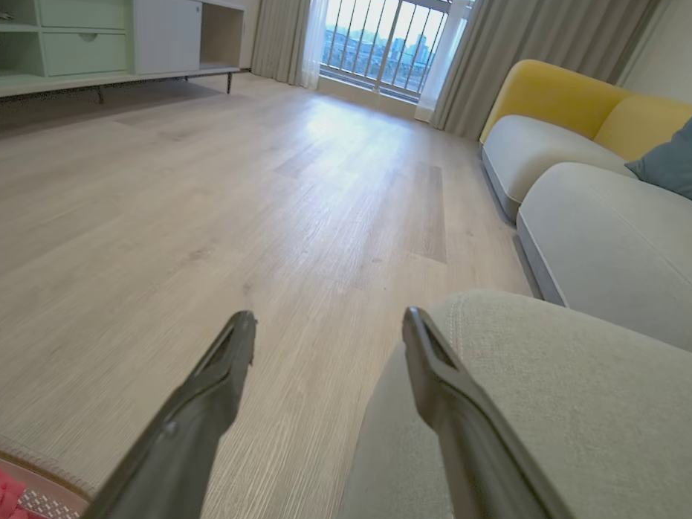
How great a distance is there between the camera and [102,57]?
1.339m

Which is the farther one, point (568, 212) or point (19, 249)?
point (568, 212)

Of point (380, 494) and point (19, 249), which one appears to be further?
point (19, 249)

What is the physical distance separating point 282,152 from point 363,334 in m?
1.183

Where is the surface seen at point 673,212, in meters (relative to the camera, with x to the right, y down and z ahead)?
(0.831, -0.120, 0.957)

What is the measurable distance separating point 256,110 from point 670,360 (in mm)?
2356

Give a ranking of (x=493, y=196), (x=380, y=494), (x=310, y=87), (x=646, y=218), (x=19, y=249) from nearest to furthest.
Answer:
(x=380, y=494)
(x=19, y=249)
(x=646, y=218)
(x=493, y=196)
(x=310, y=87)

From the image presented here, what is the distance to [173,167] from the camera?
1282mm

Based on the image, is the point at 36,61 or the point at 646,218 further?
the point at 36,61

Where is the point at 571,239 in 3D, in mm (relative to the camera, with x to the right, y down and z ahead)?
(632, -57, 1062)

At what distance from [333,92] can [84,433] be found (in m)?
3.503

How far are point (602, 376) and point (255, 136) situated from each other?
1813 mm

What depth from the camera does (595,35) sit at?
3.042 meters

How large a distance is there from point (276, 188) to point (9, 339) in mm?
929

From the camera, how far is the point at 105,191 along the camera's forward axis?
103.4 centimetres

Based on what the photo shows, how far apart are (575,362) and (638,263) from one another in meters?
0.635

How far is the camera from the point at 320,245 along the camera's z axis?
3.584 feet

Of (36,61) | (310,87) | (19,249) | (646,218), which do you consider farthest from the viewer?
(310,87)

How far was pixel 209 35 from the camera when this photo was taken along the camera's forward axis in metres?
2.084

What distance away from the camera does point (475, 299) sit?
396mm

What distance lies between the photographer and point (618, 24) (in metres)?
2.980

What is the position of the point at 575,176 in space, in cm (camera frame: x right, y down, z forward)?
(74.5, -26.9, 122.7)

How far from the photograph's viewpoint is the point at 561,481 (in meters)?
0.211
